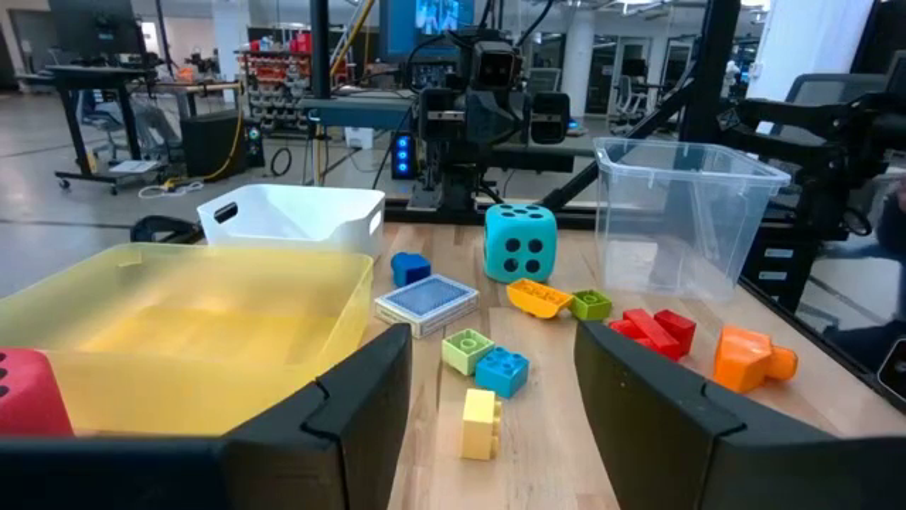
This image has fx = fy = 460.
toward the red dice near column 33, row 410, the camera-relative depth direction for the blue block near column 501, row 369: closer
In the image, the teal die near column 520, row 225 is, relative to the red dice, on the right.
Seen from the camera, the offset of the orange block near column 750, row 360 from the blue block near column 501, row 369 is 199 millimeters right, 5 millimeters up and 4 millimeters forward.
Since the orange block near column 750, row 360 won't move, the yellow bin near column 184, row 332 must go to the right in the image to meet it.
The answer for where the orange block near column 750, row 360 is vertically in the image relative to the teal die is down.
